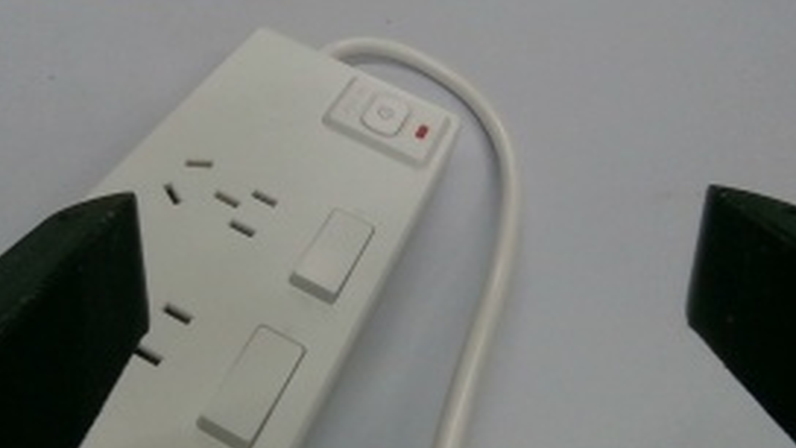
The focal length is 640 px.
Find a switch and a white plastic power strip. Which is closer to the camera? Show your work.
Switch: pixel (232, 420), depth ~ 14.8 cm
White plastic power strip: pixel (279, 177), depth ~ 19.8 cm
Depths: 14.8 < 19.8
Answer: switch
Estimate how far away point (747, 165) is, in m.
0.279
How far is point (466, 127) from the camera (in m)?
0.262
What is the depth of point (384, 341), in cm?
19.7
